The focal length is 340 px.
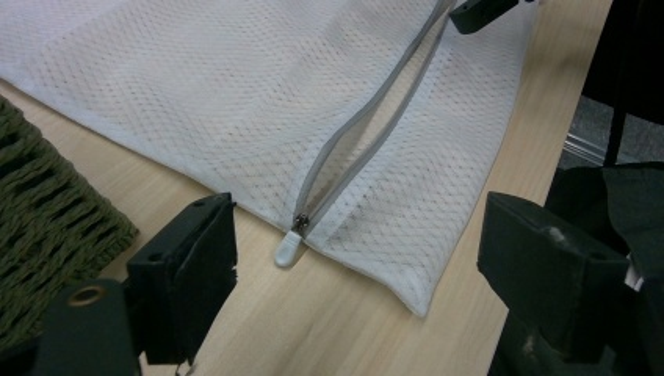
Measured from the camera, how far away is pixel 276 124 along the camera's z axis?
230 mm

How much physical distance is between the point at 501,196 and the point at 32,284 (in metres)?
0.177

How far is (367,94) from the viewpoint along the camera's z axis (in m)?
0.256

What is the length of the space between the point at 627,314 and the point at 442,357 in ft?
0.382

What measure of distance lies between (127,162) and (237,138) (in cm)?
6.7

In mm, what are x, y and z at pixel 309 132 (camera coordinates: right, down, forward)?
(-15, -38, 229)

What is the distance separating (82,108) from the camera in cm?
22.5

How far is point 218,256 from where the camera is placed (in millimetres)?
85

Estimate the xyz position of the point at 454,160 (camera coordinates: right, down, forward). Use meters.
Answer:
(0.080, -0.018, 0.222)

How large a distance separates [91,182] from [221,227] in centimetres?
15.6

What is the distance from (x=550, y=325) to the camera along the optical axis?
71 millimetres

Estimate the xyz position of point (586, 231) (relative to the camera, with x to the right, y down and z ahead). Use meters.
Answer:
(0.185, 0.031, 0.245)

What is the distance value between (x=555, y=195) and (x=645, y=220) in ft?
0.190

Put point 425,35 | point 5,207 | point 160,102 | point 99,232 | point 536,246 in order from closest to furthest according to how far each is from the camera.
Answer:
1. point 536,246
2. point 5,207
3. point 99,232
4. point 160,102
5. point 425,35

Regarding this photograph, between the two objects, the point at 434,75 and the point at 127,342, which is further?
the point at 434,75

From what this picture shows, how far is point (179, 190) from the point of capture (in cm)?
19.9

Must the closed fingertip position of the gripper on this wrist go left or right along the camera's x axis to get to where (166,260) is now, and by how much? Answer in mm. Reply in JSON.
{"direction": "left", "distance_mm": 41}

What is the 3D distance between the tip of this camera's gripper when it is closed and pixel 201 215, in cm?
5.2

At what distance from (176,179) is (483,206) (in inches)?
7.43

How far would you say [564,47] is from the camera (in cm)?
31.0

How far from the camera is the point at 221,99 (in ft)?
0.785

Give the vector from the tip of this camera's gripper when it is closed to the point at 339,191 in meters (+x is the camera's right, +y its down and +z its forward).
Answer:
(-0.005, -0.005, 0.092)

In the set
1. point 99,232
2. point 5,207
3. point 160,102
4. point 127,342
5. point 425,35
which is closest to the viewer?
point 127,342

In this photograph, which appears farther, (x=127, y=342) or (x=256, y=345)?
(x=256, y=345)

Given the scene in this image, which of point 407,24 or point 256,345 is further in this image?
point 407,24

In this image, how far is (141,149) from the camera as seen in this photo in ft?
0.692

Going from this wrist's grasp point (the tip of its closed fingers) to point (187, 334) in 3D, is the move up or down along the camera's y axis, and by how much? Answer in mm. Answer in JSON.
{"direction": "down", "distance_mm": 22}
